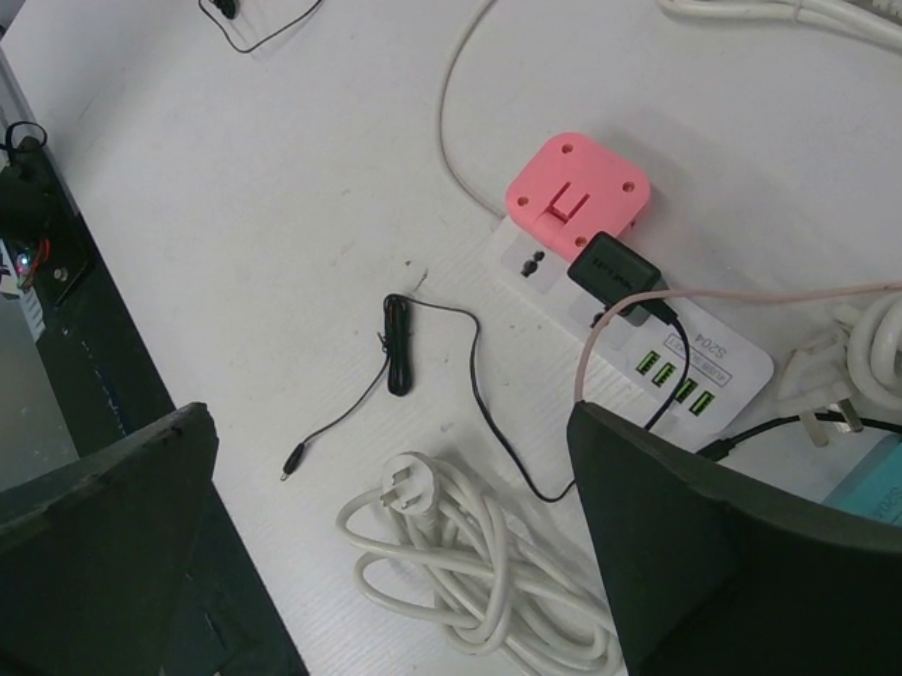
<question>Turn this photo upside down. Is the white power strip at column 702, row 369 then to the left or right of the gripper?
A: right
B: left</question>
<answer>B</answer>
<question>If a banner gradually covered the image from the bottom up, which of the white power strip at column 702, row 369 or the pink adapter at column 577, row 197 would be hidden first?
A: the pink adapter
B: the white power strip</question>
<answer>B</answer>
